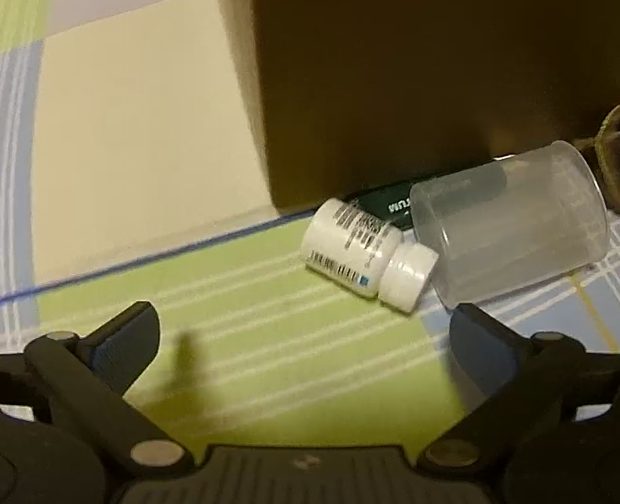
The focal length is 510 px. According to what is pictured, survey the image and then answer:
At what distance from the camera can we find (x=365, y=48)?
140 millimetres

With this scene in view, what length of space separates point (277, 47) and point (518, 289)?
13.7 centimetres

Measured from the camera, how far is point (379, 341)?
7.41 inches

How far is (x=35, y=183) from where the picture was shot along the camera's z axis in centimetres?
21.8

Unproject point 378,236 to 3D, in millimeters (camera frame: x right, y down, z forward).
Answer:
(25, -5, 181)

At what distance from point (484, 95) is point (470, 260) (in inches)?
2.42

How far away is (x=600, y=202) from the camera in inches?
7.21

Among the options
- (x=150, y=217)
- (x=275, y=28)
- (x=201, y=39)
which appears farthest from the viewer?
(x=201, y=39)

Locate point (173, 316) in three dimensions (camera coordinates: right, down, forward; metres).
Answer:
(-0.053, 0.026, 0.192)

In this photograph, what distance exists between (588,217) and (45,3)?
0.352 meters

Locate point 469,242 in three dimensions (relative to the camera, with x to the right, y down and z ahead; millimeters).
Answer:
(58, -3, 179)

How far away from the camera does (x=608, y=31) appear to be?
156 millimetres

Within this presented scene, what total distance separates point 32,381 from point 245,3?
112 mm

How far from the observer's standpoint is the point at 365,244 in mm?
180

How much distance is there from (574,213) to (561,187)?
0.039 ft

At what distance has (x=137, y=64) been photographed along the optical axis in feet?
0.836

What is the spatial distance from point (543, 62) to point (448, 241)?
0.251ft

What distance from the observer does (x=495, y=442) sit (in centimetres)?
6.7

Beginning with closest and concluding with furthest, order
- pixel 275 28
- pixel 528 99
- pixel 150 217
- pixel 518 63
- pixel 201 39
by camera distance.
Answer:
1. pixel 275 28
2. pixel 518 63
3. pixel 528 99
4. pixel 150 217
5. pixel 201 39

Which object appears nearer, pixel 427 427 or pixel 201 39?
pixel 427 427

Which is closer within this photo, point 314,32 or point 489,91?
point 314,32

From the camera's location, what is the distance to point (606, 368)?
85 millimetres

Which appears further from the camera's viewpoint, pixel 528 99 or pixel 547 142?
pixel 547 142
